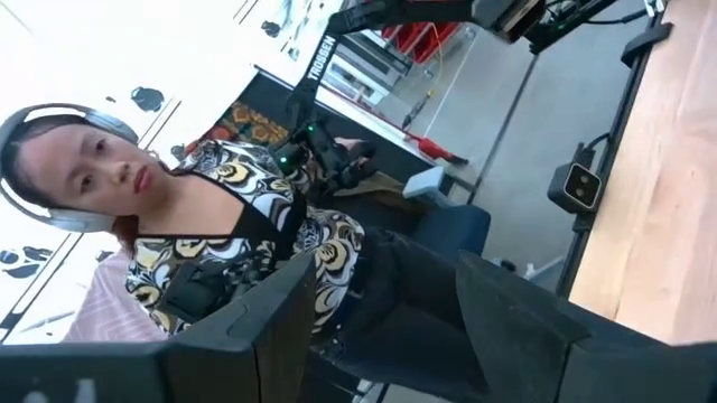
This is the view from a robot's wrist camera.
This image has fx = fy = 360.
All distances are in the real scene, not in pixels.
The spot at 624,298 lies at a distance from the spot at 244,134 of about 8 feet.
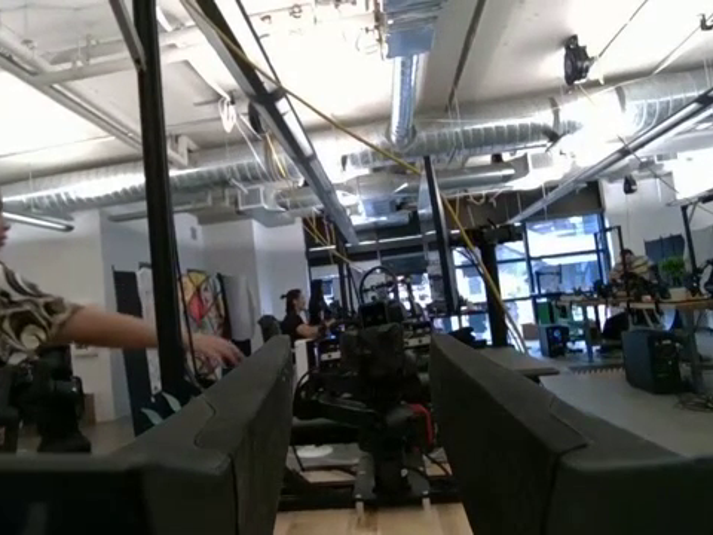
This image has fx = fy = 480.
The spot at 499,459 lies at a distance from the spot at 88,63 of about 12 feet.
